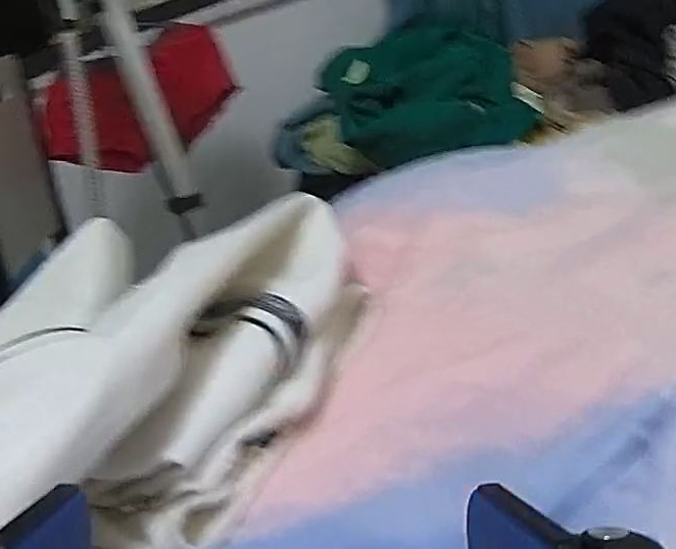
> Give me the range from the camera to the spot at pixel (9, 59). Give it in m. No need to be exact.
1.37 m.
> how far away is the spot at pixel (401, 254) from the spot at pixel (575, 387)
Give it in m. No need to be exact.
0.24 m.
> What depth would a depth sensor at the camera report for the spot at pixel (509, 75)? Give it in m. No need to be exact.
1.60 m.
